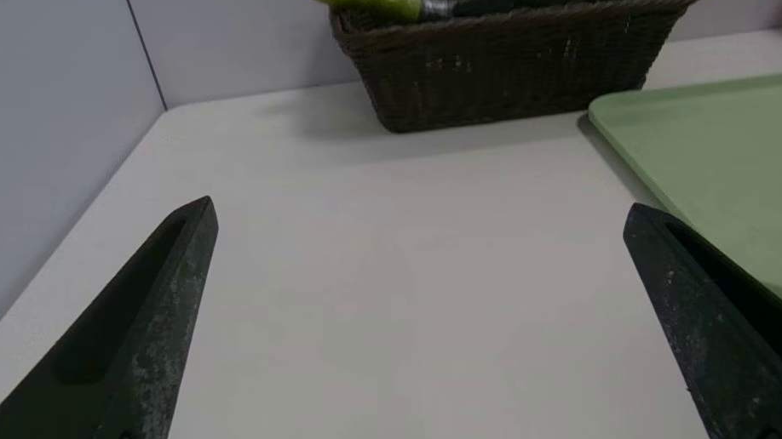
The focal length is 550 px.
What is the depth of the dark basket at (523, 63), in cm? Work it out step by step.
Physical span ~ 25.5 cm
Opposite edges: (353, 60), (680, 16)
Apparent span = sqrt((680 - 353)**2 + (60 - 16)**2) = 330 px
Depth = focal length * physical span / apparent span = 550 * 25.5 / 330 = 42.5 cm
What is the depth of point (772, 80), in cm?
47.2
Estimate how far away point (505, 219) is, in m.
0.364
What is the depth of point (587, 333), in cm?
27.2
